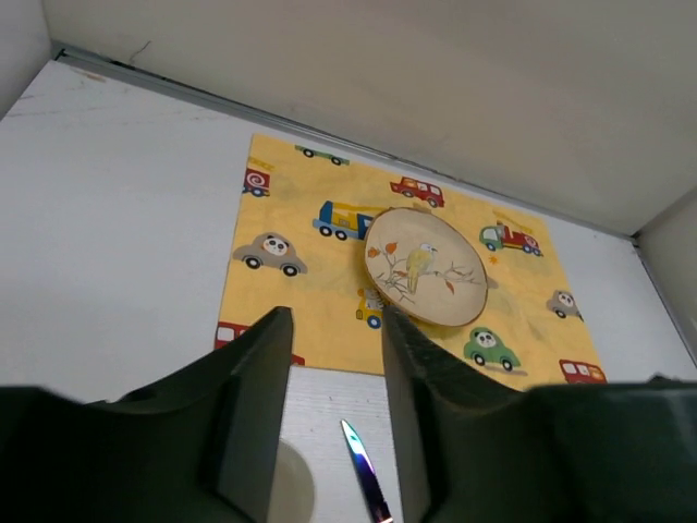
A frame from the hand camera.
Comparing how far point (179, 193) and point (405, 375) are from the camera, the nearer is point (405, 375).
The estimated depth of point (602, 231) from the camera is 90 cm.
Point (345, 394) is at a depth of 46 cm.
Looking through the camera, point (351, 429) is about 44 cm away.
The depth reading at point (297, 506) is 30 cm.
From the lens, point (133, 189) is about 51 cm away.
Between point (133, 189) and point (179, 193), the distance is 5 cm.
